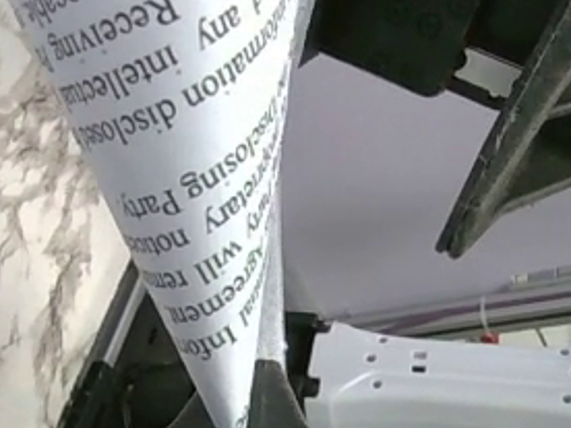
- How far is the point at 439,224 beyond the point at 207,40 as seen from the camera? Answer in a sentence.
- From the viewpoint, the point at 439,224 is farther than the point at 207,40 by approximately 735 millimeters.
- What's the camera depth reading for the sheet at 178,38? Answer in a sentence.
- The range from the camera to the sheet at 178,38 is 74 millimeters.
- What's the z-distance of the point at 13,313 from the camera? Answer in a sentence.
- The camera is separated from the point at 13,313 by 489 millimeters.
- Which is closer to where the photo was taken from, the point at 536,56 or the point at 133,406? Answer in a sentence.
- In the depth comparison of the point at 536,56 and the point at 133,406, the closer one is the point at 536,56.
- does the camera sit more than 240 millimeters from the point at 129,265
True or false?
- True.
